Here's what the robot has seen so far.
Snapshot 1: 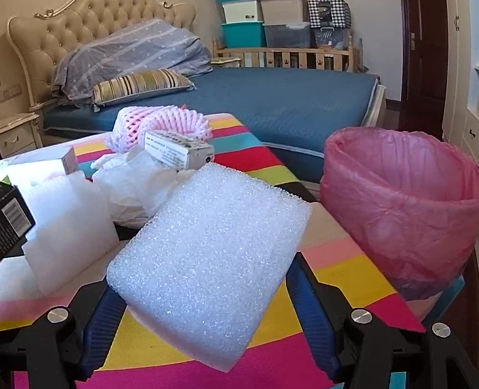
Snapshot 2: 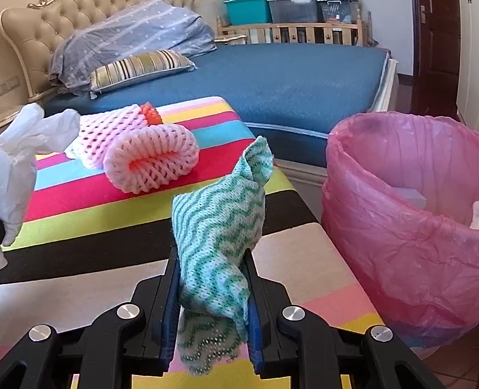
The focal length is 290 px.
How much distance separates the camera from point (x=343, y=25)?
It's about 250.4 cm away.

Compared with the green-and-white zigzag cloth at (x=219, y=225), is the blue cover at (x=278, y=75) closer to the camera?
No.

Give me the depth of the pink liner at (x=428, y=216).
Maybe 15.2 cm.

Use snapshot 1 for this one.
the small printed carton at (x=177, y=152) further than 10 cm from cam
Yes.

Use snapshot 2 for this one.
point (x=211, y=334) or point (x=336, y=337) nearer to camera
Pretty sure it's point (x=336, y=337).

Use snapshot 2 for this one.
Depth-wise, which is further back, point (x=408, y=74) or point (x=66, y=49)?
I think point (x=408, y=74).

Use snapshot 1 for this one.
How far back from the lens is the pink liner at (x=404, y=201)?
About 22.9 cm from the camera.

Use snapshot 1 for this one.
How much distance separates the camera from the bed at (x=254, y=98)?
It's about 123.7 cm away.

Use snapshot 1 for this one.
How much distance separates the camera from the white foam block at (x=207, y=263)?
9.3 cm, roughly.

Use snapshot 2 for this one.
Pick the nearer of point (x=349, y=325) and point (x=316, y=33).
Point (x=349, y=325), it seems.

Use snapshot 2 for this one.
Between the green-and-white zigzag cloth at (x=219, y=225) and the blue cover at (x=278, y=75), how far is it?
I get 111.7 cm.

